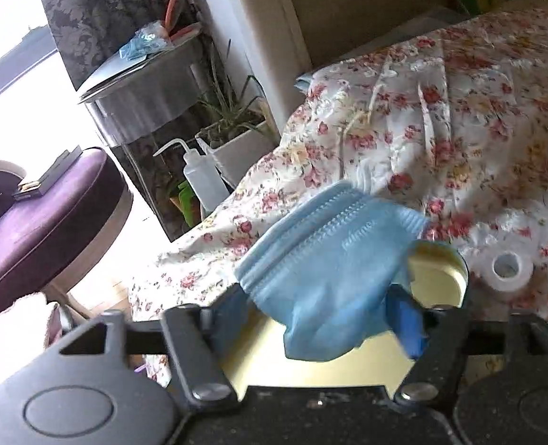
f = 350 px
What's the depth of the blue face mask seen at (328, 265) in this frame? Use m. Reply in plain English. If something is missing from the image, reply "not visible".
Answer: Its depth is about 0.118 meters.
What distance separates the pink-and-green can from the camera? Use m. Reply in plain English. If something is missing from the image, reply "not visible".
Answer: not visible
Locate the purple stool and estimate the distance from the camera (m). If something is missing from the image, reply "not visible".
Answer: (24, 218), 0.781 meters
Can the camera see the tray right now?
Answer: yes
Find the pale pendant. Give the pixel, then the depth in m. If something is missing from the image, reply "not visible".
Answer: not visible
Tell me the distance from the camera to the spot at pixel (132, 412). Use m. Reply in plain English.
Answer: That's 0.051 meters.
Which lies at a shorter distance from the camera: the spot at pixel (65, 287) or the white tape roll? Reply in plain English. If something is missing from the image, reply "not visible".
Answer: The white tape roll, I think.
